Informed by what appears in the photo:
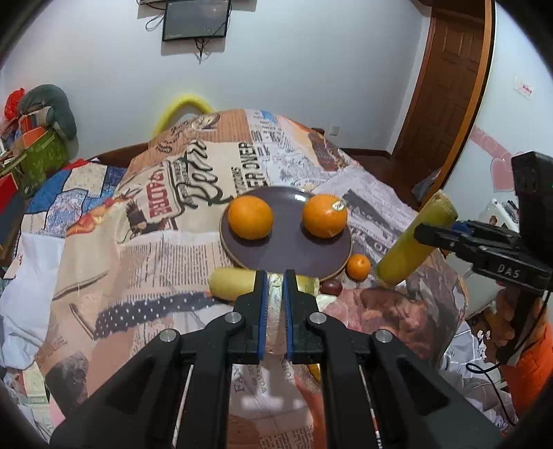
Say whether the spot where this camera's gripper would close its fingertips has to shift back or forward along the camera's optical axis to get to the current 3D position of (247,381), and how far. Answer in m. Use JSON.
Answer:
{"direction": "forward", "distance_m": 0.026}

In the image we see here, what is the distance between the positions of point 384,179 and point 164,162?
1.884 meters

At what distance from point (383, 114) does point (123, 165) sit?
2.261 m

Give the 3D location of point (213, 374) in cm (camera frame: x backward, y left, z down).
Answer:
(-4.9, 1.9, 4.4)

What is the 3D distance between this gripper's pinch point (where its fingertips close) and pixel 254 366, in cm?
11.3

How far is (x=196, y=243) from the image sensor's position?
0.908 ft

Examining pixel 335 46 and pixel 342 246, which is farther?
pixel 335 46

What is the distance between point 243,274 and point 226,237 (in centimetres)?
8.3

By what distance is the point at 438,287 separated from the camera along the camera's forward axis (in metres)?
0.281

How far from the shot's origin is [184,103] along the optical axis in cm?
114.9

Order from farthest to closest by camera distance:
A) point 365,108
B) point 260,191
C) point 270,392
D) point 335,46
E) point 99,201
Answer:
1. point 365,108
2. point 335,46
3. point 99,201
4. point 260,191
5. point 270,392

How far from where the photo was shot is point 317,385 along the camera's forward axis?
0.158 m

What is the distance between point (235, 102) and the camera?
1.311m

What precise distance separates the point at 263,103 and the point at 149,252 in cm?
147.4

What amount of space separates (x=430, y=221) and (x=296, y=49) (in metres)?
1.583

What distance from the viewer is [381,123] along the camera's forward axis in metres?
1.901

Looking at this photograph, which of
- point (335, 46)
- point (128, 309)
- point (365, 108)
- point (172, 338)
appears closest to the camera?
point (172, 338)

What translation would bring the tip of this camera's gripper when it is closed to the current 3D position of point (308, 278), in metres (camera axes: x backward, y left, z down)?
(-0.078, -0.032, 0.022)

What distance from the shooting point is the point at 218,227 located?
0.305 meters

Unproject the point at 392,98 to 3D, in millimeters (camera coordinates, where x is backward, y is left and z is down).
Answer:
(-1691, -1189, -1286)

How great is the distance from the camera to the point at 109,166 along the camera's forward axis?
682 millimetres

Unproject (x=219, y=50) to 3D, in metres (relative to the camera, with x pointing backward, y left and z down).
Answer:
(-0.997, 0.373, -1.104)

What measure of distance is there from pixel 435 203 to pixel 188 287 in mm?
267

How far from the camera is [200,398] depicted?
0.040m

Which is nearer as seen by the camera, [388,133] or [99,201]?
[99,201]

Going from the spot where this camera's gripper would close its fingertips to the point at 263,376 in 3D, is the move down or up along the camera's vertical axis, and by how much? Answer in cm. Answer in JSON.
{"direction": "down", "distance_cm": 11.1}

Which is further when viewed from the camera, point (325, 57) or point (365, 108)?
point (365, 108)
